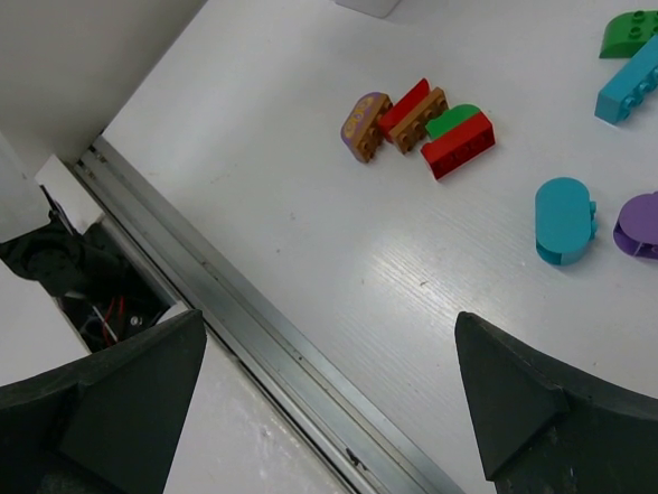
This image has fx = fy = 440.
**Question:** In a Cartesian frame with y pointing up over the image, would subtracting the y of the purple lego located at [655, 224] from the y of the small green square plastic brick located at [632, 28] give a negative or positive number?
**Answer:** Positive.

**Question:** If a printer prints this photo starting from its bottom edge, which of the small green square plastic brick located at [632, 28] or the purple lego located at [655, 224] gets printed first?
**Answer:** The purple lego.

